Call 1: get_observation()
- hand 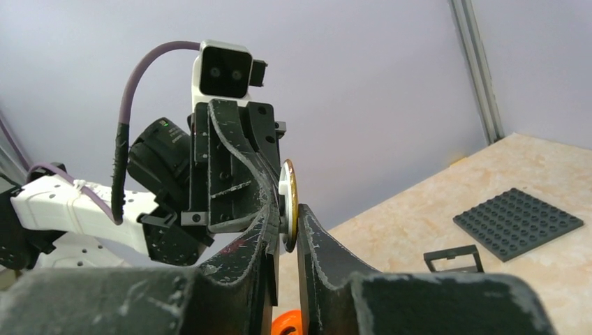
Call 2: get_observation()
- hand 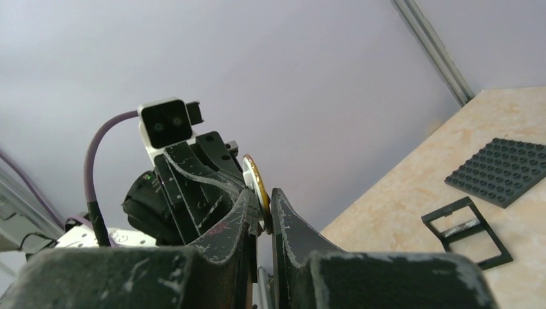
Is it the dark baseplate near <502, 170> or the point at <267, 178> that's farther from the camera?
The point at <267, 178>.
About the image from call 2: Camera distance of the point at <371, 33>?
70.5 centimeters.
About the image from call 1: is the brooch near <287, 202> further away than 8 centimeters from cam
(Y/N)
Y.
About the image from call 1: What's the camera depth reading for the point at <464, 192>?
62.0 centimeters.
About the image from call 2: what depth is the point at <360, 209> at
67.1 centimeters.
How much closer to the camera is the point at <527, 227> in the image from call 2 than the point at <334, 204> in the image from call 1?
41.2 centimeters.
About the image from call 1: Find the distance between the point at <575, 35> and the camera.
49.6 centimeters.
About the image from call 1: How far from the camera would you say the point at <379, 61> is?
69.1 centimeters.
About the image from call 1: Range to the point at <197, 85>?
25.7 centimeters.
